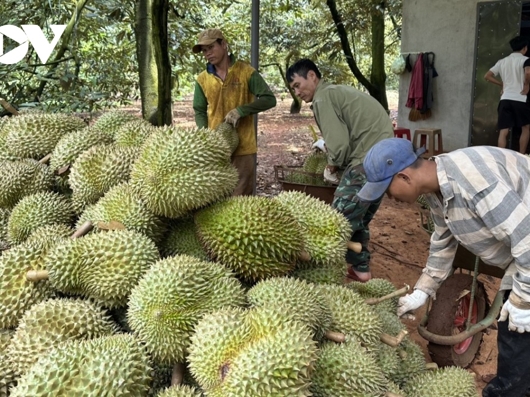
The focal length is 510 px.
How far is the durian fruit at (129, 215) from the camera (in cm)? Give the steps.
Endpoints: (82, 211), (166, 230)
Physical size ≈ 31.8 cm
Size in pixels = √((166 - 82)² + (230 - 211)²) = 86 px
Distance from the camera = focal length · physical size / size in pixels = 510 · 31.8 / 86 = 188.6 cm
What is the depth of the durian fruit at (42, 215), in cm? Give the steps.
Endpoints: (7, 234), (73, 209)
Physical size ≈ 29.3 cm
Size in pixels = √((73 - 7)² + (234 - 209)²) = 71 px
Distance from the camera = focal length · physical size / size in pixels = 510 · 29.3 / 71 = 210.5 cm
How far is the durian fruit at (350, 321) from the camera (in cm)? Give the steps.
Endpoints: (317, 287), (381, 321)
Physical size ≈ 23.7 cm
Size in pixels = √((381 - 317)² + (321 - 287)²) = 72 px
Distance from the camera = focal length · physical size / size in pixels = 510 · 23.7 / 72 = 167.9 cm
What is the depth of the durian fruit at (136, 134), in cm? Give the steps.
Endpoints: (116, 130), (153, 130)
Physical size ≈ 16.9 cm
Size in pixels = 153 - 116 = 37 px
Distance from the camera = focal length · physical size / size in pixels = 510 · 16.9 / 37 = 232.9 cm
